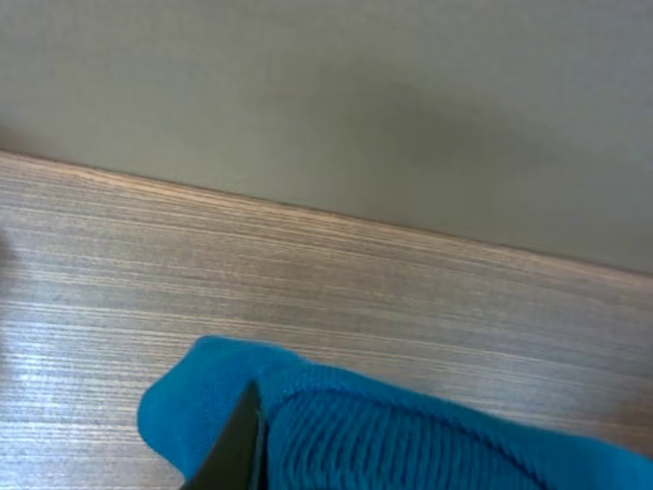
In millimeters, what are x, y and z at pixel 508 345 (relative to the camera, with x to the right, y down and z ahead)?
(145, 81, 369)

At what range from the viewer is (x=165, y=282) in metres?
0.30

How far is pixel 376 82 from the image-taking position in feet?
0.77

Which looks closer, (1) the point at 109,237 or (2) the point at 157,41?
(2) the point at 157,41

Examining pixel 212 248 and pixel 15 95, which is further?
pixel 212 248

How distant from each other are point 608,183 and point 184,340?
0.998 ft

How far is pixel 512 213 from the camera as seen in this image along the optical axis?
0.36 m

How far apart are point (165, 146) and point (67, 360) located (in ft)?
0.50

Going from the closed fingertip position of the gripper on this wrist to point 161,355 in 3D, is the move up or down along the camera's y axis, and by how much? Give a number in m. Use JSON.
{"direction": "down", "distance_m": 0.040}

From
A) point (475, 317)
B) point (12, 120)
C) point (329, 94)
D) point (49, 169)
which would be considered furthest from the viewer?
point (475, 317)

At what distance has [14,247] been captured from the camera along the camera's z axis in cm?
28.2

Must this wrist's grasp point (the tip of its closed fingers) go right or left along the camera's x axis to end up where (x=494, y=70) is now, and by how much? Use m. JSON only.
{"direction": "right", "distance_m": 0.092}

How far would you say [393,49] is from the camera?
8.50 inches

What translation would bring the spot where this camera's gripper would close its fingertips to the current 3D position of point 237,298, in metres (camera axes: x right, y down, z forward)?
(-0.055, 0.005, 0.221)

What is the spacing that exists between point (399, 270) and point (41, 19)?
29.0cm

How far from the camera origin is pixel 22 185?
30.1 centimetres

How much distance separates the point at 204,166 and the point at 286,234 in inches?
3.25

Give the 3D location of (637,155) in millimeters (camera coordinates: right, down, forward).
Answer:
(187, -54, 284)

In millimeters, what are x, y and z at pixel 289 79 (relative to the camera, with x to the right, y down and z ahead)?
(-21, -89, 235)

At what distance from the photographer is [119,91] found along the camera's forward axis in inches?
9.72

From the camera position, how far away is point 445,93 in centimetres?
24.1

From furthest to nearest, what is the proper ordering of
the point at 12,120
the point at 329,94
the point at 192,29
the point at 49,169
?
the point at 49,169 → the point at 12,120 → the point at 329,94 → the point at 192,29

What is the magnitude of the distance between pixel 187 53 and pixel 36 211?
0.567ft

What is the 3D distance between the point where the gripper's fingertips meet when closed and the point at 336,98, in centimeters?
19.2

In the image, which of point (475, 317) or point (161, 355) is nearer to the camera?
point (161, 355)

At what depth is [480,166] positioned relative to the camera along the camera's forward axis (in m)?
0.30

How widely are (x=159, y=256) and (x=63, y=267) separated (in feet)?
0.21
